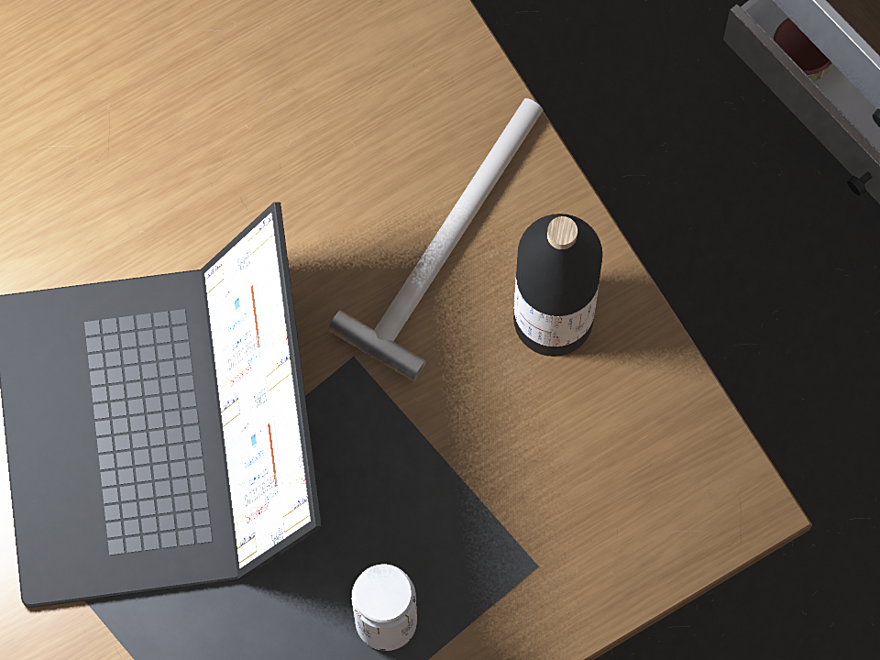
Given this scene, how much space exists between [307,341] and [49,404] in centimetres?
29.0

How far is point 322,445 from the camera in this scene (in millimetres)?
3531

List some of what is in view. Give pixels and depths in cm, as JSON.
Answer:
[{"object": "bottle", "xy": [556, 284], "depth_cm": 332.6}, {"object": "laptop", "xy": [158, 426], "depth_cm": 352.5}]

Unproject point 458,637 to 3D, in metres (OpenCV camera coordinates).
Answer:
(0.020, 0.329, 3.472)

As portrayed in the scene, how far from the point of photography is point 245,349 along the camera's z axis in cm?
346.0

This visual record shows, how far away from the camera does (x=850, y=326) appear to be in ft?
14.050

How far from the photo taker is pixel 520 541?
11.488 ft

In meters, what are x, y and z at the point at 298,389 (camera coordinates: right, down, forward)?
(-0.145, 0.061, 3.335)

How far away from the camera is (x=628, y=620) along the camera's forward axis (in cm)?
347.7

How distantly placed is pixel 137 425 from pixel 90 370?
0.268 feet

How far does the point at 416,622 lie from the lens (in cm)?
346.0

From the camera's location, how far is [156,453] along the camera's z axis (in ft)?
11.536

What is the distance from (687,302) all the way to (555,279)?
0.995m

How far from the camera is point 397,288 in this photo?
141.02 inches

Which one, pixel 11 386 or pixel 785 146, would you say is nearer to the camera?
pixel 11 386

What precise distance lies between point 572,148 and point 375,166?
775 mm

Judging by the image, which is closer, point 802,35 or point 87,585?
point 87,585
